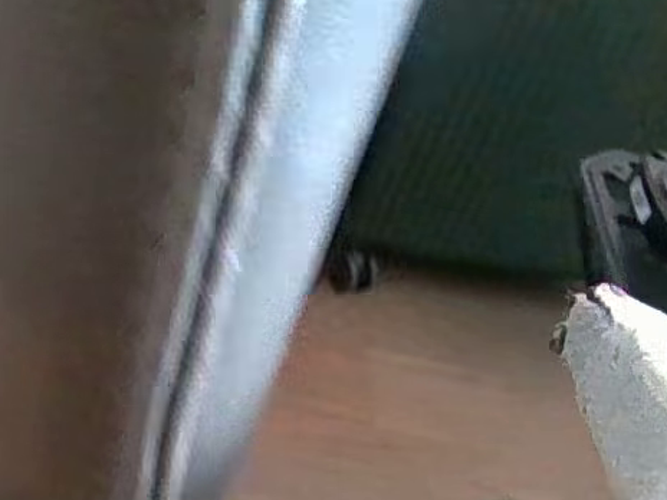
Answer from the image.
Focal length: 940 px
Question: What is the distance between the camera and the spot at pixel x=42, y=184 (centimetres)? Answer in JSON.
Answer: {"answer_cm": 8.6}

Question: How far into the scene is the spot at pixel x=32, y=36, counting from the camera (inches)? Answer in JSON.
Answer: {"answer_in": 3.2}

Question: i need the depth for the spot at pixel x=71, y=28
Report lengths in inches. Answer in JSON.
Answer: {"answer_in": 3.2}

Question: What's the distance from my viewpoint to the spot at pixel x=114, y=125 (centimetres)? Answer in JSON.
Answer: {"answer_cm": 8.5}

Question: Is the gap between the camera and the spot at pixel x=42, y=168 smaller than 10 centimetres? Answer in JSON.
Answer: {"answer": true}

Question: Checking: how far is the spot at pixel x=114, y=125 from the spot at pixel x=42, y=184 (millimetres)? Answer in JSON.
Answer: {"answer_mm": 9}

